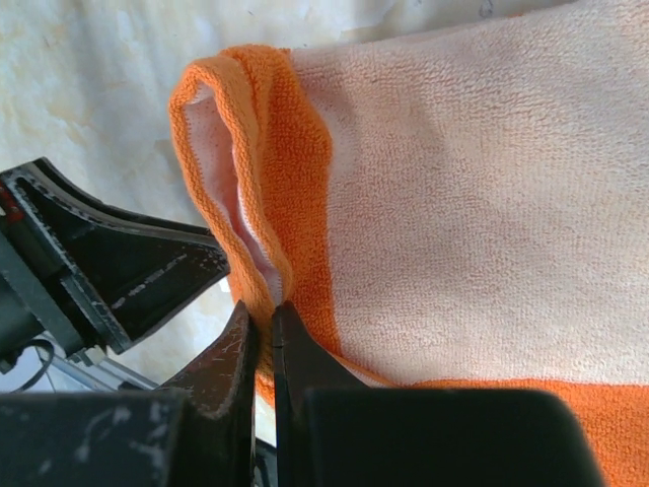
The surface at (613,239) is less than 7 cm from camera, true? No.
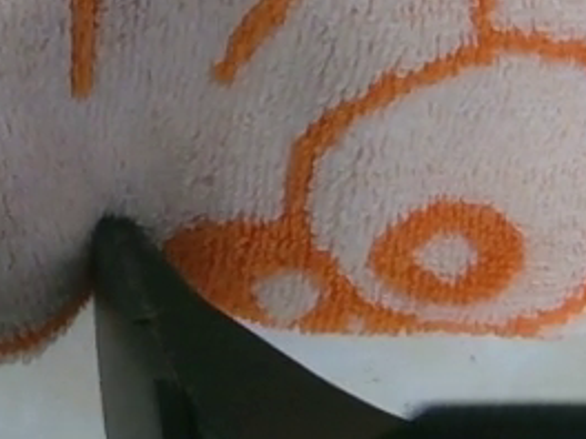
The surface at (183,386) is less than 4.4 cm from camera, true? No.
